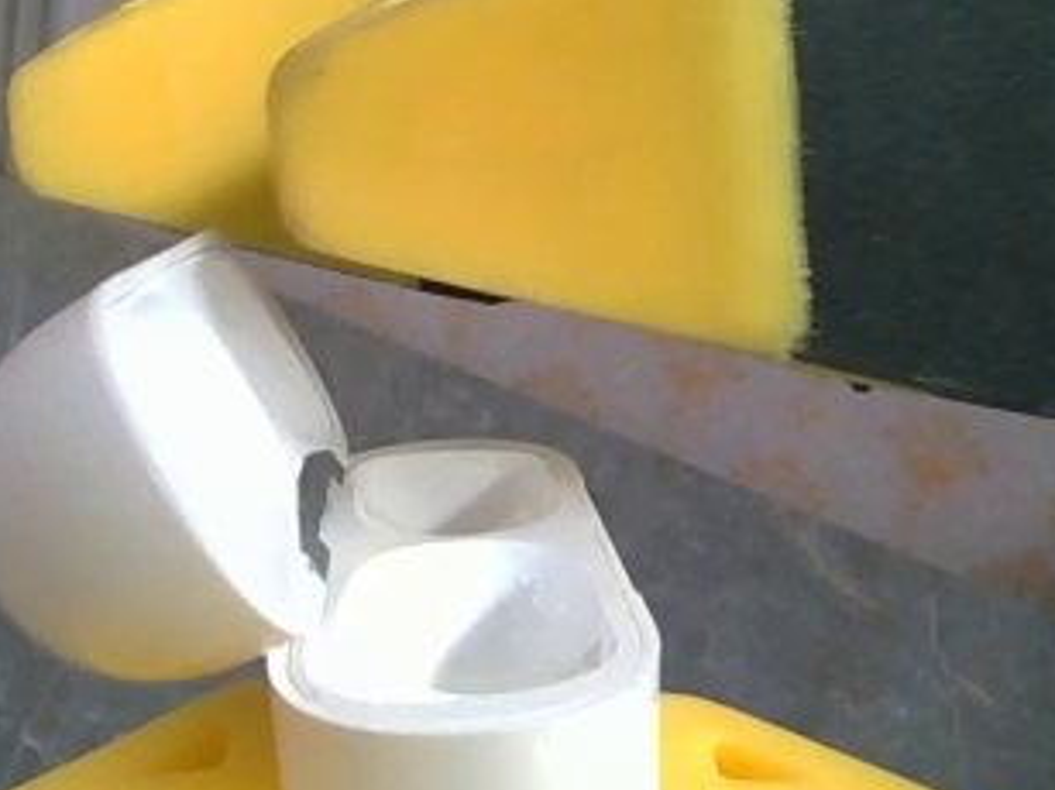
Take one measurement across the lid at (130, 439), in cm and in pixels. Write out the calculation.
Physical size ≈ 2.1 cm
Edge pixels: (60, 316), (252, 653)
Size in pixels = √((252 − 60)² + (653 − 316)²) = 388 px
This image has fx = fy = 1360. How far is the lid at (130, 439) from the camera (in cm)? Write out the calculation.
Depth = focal length × physical size / size in pixels = 1360 × 2.1 / 388 = 7.4 cm
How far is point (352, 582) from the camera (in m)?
0.074
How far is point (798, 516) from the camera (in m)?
0.718
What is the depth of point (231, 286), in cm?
9.4
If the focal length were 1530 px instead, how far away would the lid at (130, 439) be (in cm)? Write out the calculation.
Depth = focal length × physical size / size in pixels = 1530 × 2.1 / 388 = 8.3 cm
